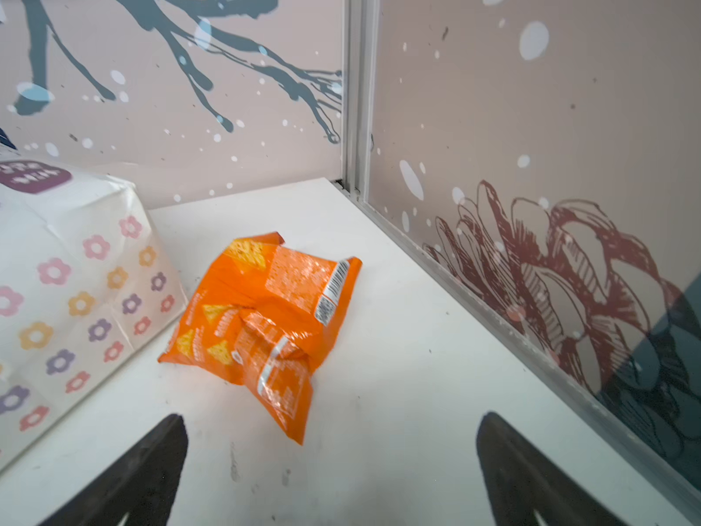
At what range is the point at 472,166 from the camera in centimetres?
31.4

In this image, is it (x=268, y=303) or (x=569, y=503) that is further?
(x=268, y=303)

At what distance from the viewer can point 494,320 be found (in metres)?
0.338

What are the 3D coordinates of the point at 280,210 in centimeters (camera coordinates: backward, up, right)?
(-41.8, 7.0, -10.1)

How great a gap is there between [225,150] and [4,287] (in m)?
0.345

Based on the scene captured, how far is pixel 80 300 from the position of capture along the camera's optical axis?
0.555 feet

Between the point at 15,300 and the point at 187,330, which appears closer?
the point at 15,300

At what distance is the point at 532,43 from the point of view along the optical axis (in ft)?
0.759

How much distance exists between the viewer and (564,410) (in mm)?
213

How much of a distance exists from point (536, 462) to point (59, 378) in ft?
0.789

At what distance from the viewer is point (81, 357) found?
6.97 inches

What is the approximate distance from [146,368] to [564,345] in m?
0.358

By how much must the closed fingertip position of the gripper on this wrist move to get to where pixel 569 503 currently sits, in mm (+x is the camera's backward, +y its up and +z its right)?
(30, 2, 52)

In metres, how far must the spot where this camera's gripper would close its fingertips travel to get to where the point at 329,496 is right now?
0.104

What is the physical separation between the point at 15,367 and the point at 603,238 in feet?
1.242

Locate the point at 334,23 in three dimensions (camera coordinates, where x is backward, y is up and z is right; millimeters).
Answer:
(-414, 320, -24)

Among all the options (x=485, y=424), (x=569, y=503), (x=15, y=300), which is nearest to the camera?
(x=569, y=503)

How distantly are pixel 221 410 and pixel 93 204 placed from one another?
0.148 metres

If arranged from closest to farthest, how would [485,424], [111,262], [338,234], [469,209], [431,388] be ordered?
[485,424]
[111,262]
[431,388]
[469,209]
[338,234]

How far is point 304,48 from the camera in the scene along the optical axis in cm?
41.5

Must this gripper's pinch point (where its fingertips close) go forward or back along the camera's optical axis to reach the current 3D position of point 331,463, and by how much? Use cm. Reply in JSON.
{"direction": "forward", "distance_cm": 8.5}

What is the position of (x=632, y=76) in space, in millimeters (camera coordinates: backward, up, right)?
(-188, 107, 171)

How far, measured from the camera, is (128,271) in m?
0.193

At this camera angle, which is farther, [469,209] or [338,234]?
[338,234]

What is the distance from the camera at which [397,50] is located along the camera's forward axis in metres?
0.372

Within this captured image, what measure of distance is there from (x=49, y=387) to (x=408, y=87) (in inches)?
16.79

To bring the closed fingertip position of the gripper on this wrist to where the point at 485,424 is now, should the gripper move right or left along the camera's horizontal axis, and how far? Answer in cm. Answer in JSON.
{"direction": "right", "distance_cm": 4.8}
